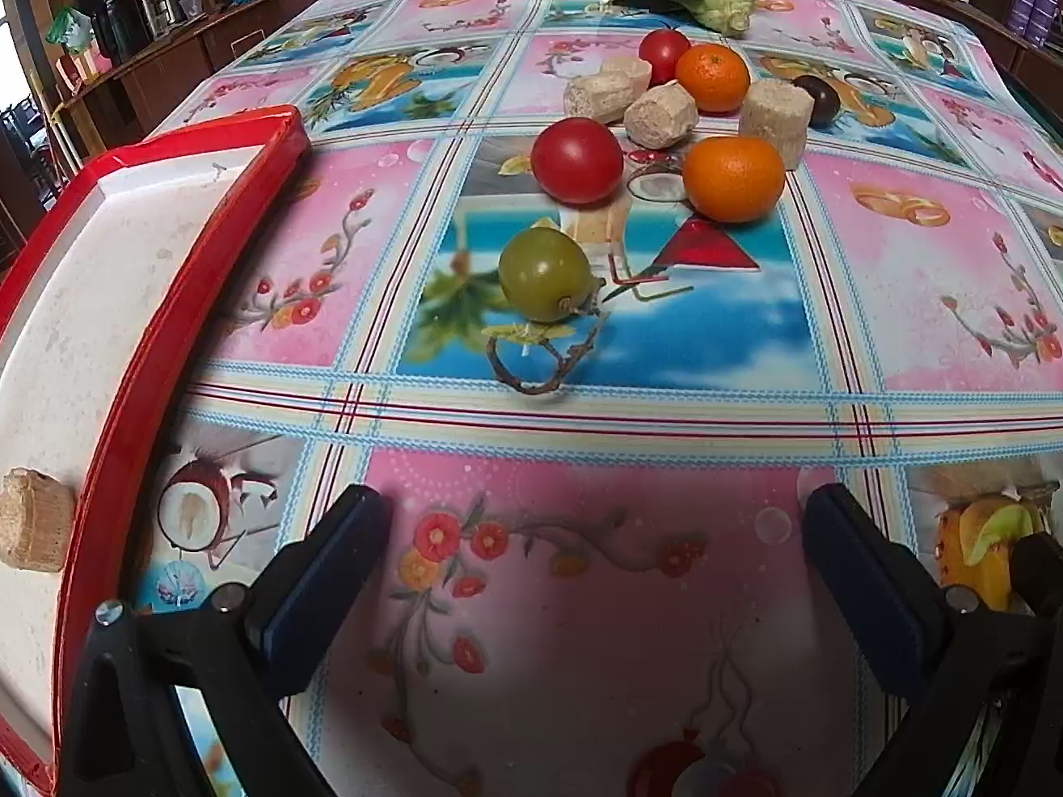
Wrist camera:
(1) Would the NumPy slice img[:, img.shape[1] // 2:] include the part of the red-rimmed white tray @ column 196, row 271?
(a) no
(b) yes
Solution: a
(2) Someone faces the lens and wants the orange @ column 732, row 178. Starting from the green fruit @ column 544, row 274, which way should they reach, their left or right?
(a) left
(b) right
Solution: a
(3) Relative to the orange @ column 732, row 178, is steering to the left a move away from or toward it?
(a) away from
(b) toward
Solution: a
